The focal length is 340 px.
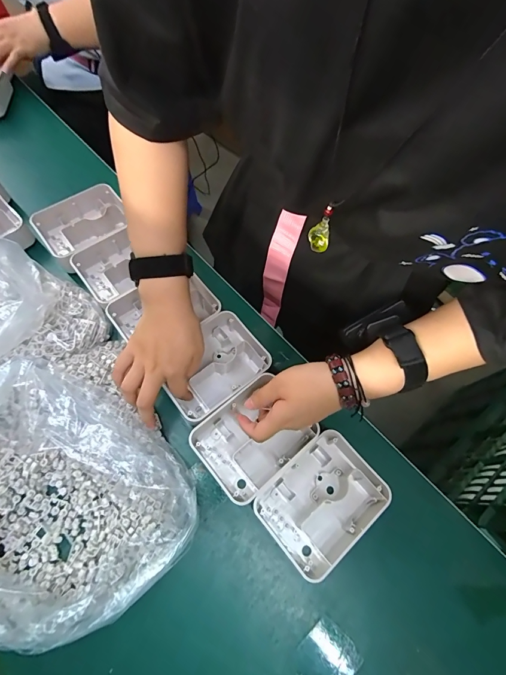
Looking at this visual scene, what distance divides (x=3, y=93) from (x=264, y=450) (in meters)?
0.777

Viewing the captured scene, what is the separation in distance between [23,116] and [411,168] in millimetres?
776

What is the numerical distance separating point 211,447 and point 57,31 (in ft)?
2.684

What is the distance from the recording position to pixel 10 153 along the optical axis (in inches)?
24.93

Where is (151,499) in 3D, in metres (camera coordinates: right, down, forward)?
(-0.106, 0.170, 0.354)

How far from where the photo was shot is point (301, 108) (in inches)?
8.16

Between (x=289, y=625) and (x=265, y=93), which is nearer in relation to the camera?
(x=265, y=93)

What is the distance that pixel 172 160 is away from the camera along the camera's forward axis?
0.336 m

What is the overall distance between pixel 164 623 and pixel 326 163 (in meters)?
0.443

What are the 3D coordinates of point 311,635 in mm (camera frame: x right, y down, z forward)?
(59, 298, 338)

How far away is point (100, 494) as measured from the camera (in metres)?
0.367

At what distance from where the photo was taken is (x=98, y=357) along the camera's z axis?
414mm

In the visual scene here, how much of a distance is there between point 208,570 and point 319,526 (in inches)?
5.05

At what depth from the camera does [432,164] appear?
0.185m

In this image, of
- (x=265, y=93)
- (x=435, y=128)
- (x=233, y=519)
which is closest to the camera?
(x=435, y=128)

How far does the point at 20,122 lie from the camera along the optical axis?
2.126ft

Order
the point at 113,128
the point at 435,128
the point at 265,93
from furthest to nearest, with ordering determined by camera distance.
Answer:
the point at 113,128 → the point at 265,93 → the point at 435,128

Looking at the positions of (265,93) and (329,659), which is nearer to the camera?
(265,93)

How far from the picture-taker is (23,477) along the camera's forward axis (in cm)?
35.5

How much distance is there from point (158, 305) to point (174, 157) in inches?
5.80

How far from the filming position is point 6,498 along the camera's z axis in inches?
13.91

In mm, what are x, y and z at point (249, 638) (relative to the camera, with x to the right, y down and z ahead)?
(-3, 301, 338)
